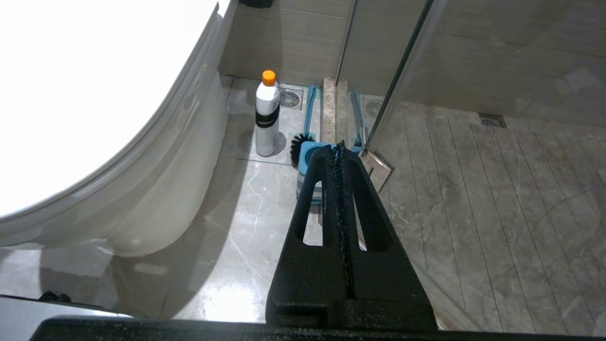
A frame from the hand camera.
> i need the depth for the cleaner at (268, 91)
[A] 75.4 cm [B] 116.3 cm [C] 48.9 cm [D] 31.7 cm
A
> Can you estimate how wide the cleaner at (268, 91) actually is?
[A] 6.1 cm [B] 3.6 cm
A
